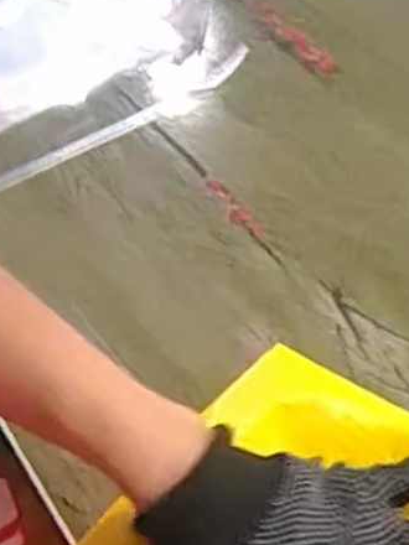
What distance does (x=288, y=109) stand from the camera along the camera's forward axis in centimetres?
68.3

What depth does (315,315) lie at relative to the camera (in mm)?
546

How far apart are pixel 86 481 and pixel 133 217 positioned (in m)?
0.20

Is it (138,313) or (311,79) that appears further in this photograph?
(311,79)

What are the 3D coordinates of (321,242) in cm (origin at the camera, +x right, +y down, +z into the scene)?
(8.0, -2.0, 59.4)

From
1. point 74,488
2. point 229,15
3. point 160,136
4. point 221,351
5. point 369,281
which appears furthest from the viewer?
point 229,15

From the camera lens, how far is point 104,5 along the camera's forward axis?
0.74m

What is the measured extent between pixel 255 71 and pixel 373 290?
22.9cm

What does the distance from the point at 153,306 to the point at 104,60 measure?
0.832ft

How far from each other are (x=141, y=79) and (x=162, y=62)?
0.086ft

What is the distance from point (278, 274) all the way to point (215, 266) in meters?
0.04

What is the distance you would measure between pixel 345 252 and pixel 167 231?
12.3 centimetres

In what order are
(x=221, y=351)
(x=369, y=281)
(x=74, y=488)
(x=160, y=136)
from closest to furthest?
(x=74, y=488) → (x=221, y=351) → (x=369, y=281) → (x=160, y=136)

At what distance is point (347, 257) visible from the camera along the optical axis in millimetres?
590

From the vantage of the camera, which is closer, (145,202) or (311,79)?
(145,202)

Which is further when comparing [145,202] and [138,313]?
[145,202]

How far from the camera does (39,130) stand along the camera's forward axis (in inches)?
25.18

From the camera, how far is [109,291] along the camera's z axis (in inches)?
22.25

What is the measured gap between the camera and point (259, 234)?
59.0 cm

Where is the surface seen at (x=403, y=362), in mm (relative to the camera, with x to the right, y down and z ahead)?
(121, 56, 523)

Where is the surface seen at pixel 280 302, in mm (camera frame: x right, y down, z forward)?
(49, 20, 550)

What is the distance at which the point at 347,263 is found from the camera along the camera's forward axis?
1.924ft

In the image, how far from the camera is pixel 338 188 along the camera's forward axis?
2.070ft
